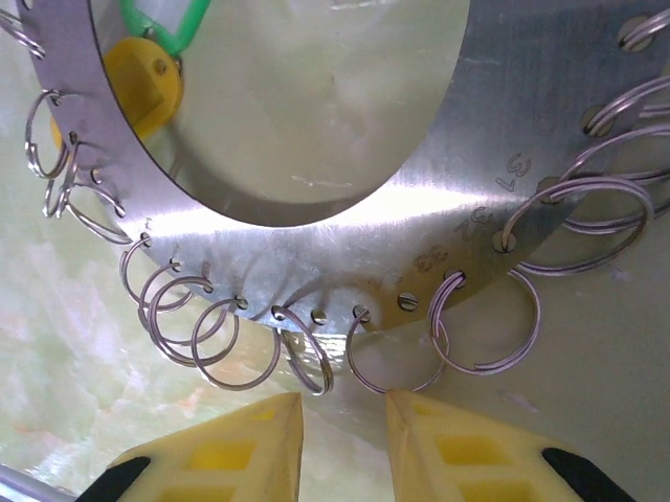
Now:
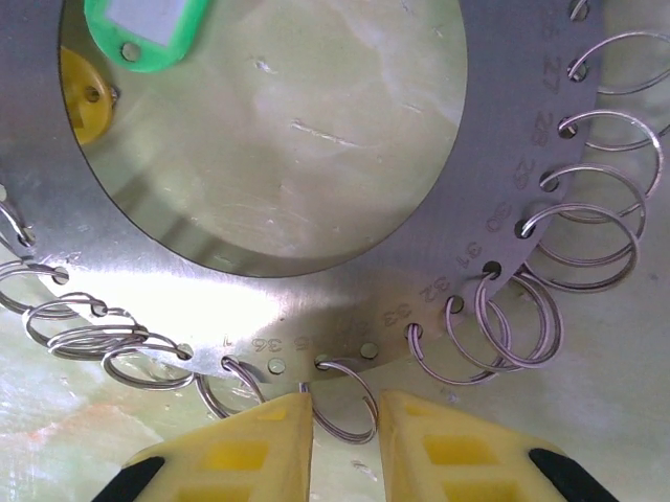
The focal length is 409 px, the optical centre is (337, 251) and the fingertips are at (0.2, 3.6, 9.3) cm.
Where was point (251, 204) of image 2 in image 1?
[312, 109]
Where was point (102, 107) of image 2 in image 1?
[170, 76]
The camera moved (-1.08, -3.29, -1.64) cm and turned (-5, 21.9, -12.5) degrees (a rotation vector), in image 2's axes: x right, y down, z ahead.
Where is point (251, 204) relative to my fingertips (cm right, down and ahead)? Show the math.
Same point in image 1: (312, 109)
Lens distortion: small
Corrected for the turn = (312, 109) rotated by (5, -21.9, 12.5) degrees = (182, 32)
Shift in y = 32 - 204 = -172 px
Pixels from centre = 32 - 251 = -219 px
Depth = (focal length * move down - pixels from centre * move ahead) / shift = (409 * (-3.29) - (-219) * (-1.64)) / (-172) = (-1345.61 - 359.16) / (-172) = -1704.77 / (-172) = 9.9 cm
Right of the camera = (x - centre x) * depth / focal length = (251 - 337) * 9.9 / 409 = -2.1 cm
Down from the camera = (y - centre y) * depth / focal length = (204 - 251) * 9.9 / 409 = -1.1 cm
Offset = (right, down, depth) - fingertips = (-2.1, -1.1, 9.9) - (0.2, 3.6, 9.3) = (-2.3, -4.7, 0.6) cm
Would closing now pinch that exact spot? no
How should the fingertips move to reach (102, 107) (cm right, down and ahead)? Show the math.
Same point in image 1: (170, 76)
Lens distortion: small
Corrected for the turn = (170, 76) rotated by (5, -21.9, 12.5) degrees = (-7, -87)
Shift in y = -87 - 107 = -194 px
Pixels from centre = -87 - 251 = -338 px
Depth = (focal length * move down - pixels from centre * move ahead) / shift = (409 * (-3.29) - (-338) * (-1.64)) / (-194) = (-1345.61 - 554.32) / (-194) = -1899.93 / (-194) = 9.8 cm
Right of the camera = (x - centre x) * depth / focal length = (102 - 337) * 9.8 / 409 = -5.6 cm
Down from the camera = (y - centre y) * depth / focal length = (107 - 251) * 9.8 / 409 = -3.5 cm
Offset = (right, down, depth) - fingertips = (-5.6, -3.5, 9.8) - (0.2, 3.6, 9.3) = (-5.8, -7.1, 0.5) cm
Would closing now pinch that exact spot? no
